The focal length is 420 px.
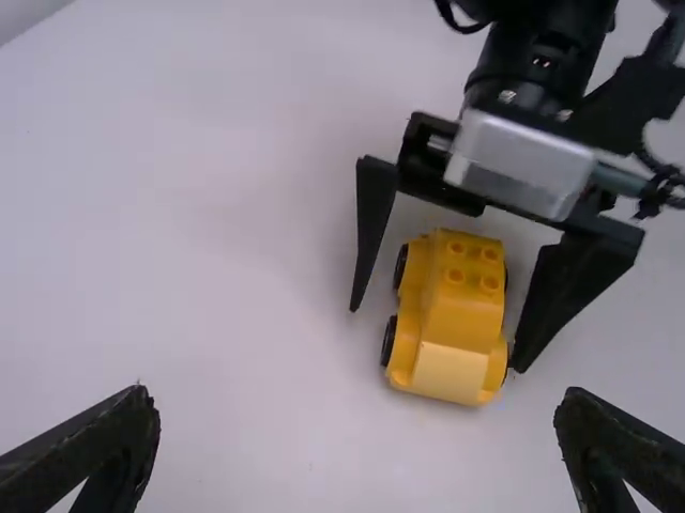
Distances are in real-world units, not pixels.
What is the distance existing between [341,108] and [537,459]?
0.281 meters

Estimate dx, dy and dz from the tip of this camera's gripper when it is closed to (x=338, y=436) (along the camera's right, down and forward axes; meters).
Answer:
(-0.007, 0.052, 0.109)

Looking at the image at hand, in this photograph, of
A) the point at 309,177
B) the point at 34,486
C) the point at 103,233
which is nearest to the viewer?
the point at 34,486

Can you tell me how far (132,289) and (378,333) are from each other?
14.3 cm

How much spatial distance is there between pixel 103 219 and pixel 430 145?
20.7 cm

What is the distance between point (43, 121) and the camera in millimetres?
307

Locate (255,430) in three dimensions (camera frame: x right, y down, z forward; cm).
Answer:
(-4.7, 8.3, 20.2)

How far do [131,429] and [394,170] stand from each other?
14.7 cm

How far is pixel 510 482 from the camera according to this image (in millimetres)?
199

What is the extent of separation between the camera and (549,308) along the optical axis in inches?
7.88

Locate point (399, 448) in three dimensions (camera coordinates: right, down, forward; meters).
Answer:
(0.023, 0.092, 0.203)

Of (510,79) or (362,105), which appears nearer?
(510,79)

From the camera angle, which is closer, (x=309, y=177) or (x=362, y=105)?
(x=309, y=177)

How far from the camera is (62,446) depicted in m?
0.066

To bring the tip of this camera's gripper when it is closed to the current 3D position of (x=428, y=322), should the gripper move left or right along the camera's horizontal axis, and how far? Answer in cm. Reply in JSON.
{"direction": "right", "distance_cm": 3.5}

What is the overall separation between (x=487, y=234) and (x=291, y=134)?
164mm

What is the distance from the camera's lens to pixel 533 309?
0.217 metres

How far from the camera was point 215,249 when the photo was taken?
25.7 cm

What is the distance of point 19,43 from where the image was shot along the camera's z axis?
0.359 metres

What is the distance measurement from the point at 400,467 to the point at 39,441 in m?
0.166

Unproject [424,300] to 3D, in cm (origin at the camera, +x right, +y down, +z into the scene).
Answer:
(3.6, 2.0, 20.7)

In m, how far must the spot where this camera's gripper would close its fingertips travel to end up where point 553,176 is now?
0.097

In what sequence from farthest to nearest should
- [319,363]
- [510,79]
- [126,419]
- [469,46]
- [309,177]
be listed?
[469,46] → [309,177] → [319,363] → [510,79] → [126,419]

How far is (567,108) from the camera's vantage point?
190mm

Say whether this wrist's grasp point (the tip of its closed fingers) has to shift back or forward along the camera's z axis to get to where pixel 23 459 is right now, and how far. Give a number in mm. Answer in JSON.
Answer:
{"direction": "back", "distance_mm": 33}

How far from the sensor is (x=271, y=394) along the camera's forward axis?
0.212 m

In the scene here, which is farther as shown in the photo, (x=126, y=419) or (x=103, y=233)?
(x=103, y=233)
